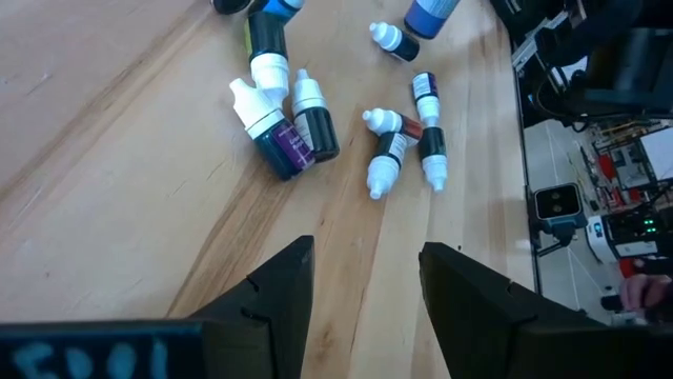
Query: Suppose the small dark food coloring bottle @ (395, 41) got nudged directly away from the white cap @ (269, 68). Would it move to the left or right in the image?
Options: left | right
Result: right
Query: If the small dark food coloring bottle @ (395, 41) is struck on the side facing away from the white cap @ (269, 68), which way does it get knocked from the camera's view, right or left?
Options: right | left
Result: left
